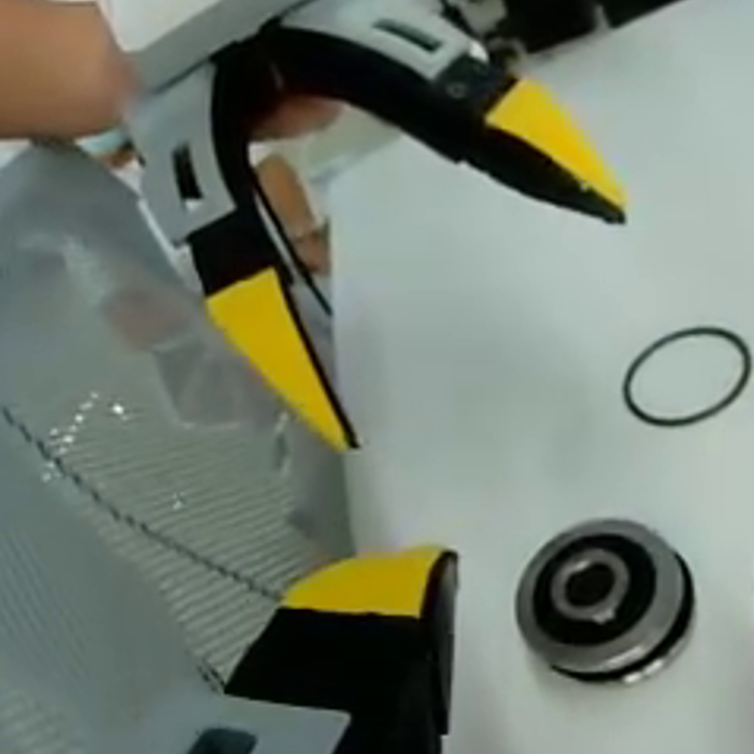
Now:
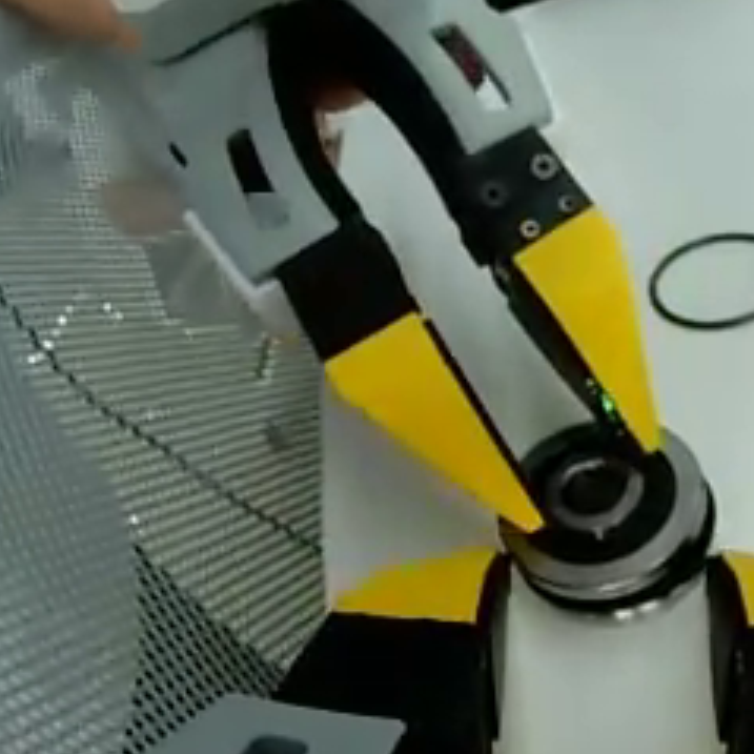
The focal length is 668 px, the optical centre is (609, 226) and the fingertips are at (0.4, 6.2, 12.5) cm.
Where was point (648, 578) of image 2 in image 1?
[650, 643]
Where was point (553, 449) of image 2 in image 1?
[554, 551]
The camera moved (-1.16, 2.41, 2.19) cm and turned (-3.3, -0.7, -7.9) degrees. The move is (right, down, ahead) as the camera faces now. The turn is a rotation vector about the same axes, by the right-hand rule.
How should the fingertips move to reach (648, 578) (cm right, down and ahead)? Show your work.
In image 1: (650, 643)
Lens distortion: too large to triangulate
Depth by eye ≈ 11.0 cm
Right of the camera ≈ 0.7 cm
Down from the camera ≈ 6.4 cm
From the fingertips = (right, down, depth) - fingertips = (0.7, 6.4, 11.0) - (0.4, 6.2, 12.5) = (0.3, 0.2, -1.5) cm
Would closing now pinch that exact spot? yes
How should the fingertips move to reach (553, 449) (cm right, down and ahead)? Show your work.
In image 1: (554, 551)
Lens distortion: too large to triangulate
Depth by eye ≈ 13.5 cm
Right of the camera ≈ -1.2 cm
Down from the camera ≈ 4.7 cm
From the fingertips = (right, down, depth) - fingertips = (-1.2, 4.7, 13.5) - (0.4, 6.2, 12.5) = (-1.6, -1.5, 1.0) cm
Would closing now pinch that exact spot? maybe
